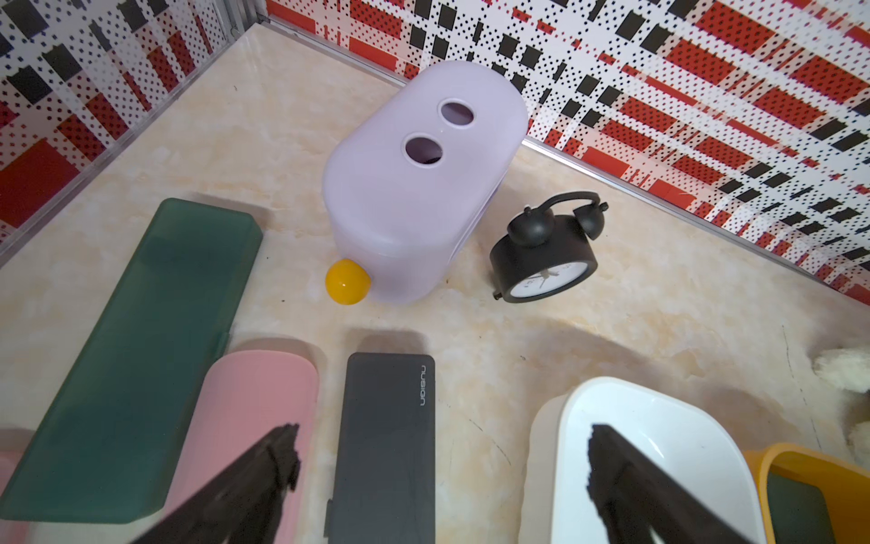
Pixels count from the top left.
how far left right up down to get on the dark green case at (95, 471)
In centimetres, please. Roughly is fine. Positive means right and up.
-20, -9
hmm, the yellow ball... left of my hand or right?
left
Which is closer, the black case at (382, 505) or the pink case at (258, 393), to the gripper fingertips?
black case
how far away is the yellow ball from the camera in this shot
In centimetres, please. Roughly is fine.
21
Project the fingertip-to-dark green case at (95, 471) vector onto the approach axis: how long is it (centimetres)? Roughly is fine.
5
